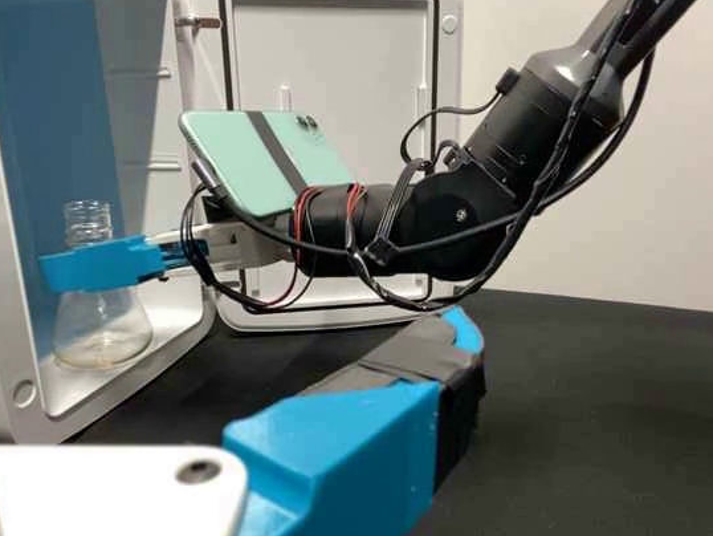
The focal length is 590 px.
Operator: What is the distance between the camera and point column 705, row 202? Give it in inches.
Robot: 25.9 in
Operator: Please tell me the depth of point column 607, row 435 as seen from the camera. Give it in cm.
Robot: 44.8 cm
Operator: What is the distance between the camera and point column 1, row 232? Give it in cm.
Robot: 37.8 cm
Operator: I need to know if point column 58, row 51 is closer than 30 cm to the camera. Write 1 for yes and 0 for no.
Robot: 0
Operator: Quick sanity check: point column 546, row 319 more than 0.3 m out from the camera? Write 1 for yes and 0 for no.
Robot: 1
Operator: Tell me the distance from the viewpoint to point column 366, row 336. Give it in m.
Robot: 0.626 m
